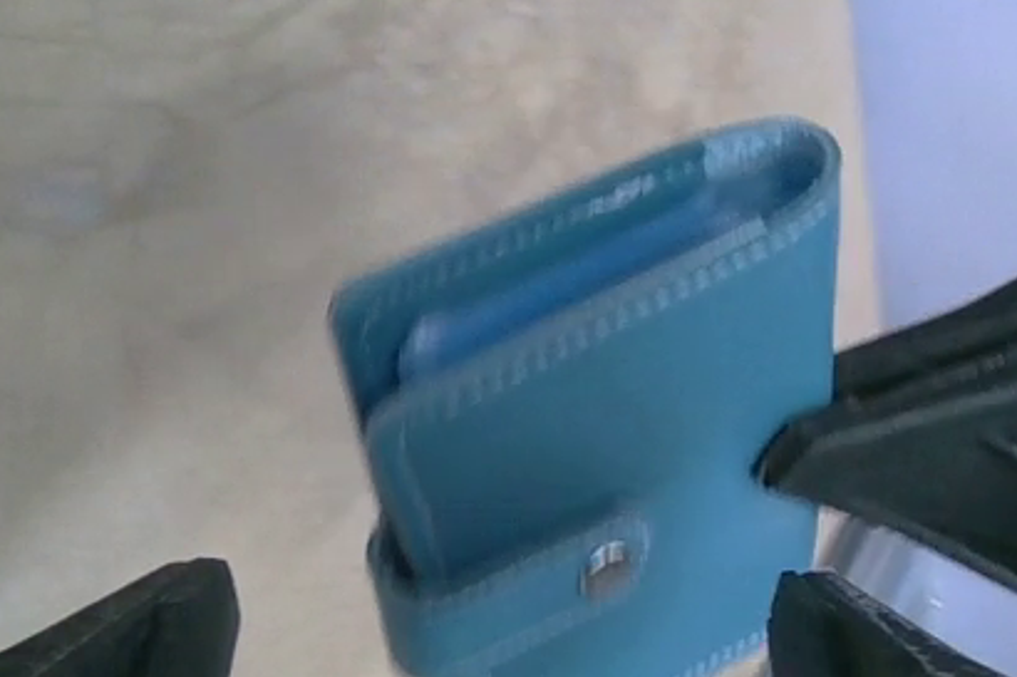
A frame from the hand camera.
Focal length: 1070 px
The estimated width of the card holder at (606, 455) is 7.9 centimeters.
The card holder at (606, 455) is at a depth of 15.4 centimeters.
